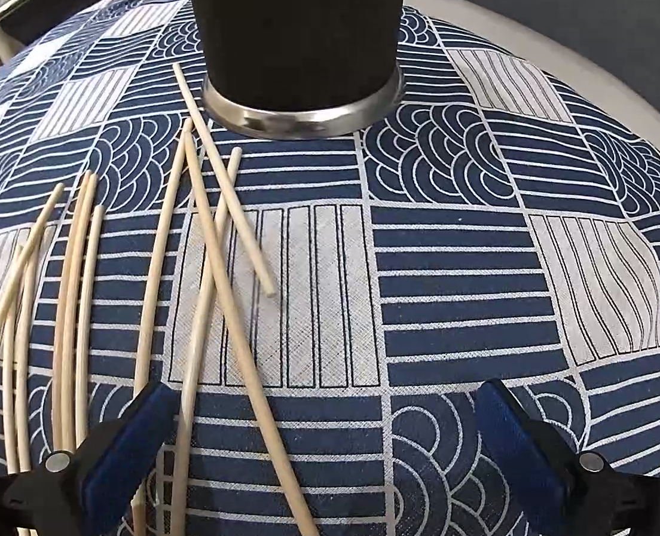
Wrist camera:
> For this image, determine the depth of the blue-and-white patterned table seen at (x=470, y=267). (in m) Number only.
0.136
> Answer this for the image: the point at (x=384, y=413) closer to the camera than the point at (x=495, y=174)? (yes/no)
Yes
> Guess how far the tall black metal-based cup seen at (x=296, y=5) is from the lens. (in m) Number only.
0.117
